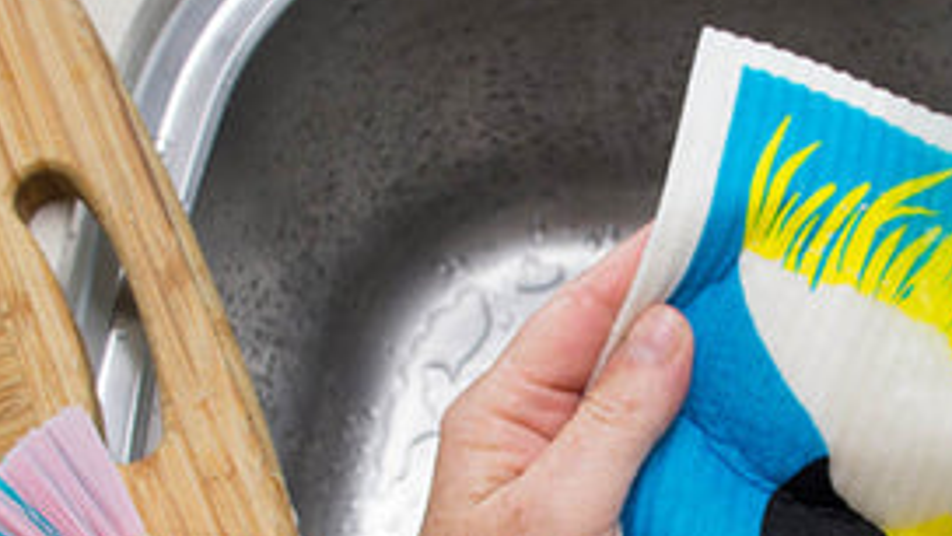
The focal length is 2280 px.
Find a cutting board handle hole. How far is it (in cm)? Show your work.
Location: (96, 306)
Edge pixels: (43, 169), (152, 450)
Size in pixels = √((152 − 43)² + (450 − 169)²) = 301 px
True size ≈ 7.6 cm
Depth = focal length × true size ÷ size in pixels = 2280 × 7.6 ÷ 301 = 57.6 cm
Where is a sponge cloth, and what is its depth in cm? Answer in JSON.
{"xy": [943, 502], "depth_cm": 54.8}
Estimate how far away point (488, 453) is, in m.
0.558
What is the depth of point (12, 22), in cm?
56.7
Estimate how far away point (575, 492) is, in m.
0.533
